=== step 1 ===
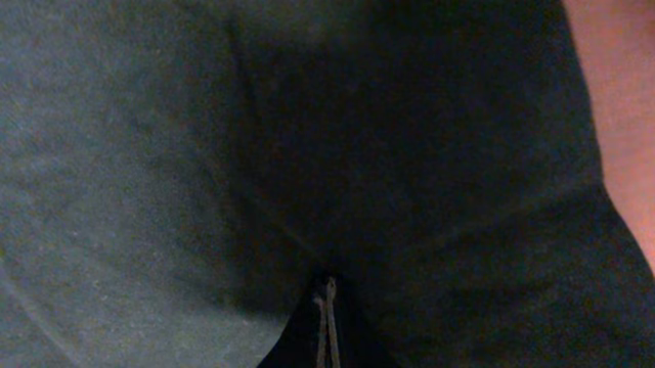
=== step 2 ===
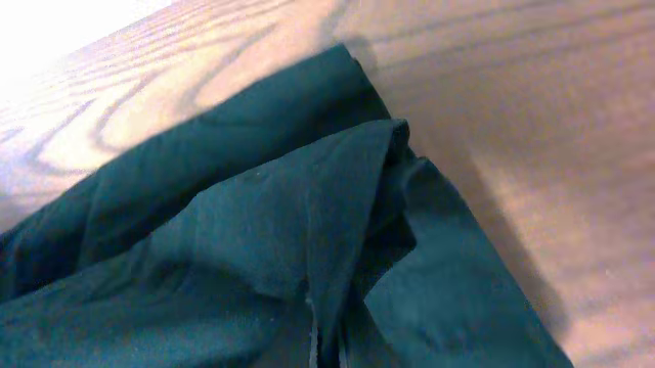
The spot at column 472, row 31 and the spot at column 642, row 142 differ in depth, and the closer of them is the spot at column 642, row 142.
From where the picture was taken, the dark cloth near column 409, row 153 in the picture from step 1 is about 83 millimeters away.
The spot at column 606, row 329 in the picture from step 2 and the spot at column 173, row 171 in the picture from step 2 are 301 millimeters apart.
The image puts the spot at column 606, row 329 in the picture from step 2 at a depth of 178 millimeters.
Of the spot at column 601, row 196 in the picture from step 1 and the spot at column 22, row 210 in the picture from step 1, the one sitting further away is the spot at column 22, row 210 in the picture from step 1.
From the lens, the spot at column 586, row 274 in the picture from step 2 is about 183 millimeters away.
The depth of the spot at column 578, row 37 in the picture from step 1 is 75 millimeters.
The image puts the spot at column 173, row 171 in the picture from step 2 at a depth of 266 millimeters.
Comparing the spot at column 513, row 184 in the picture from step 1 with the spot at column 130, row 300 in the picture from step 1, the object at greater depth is the spot at column 130, row 300 in the picture from step 1.
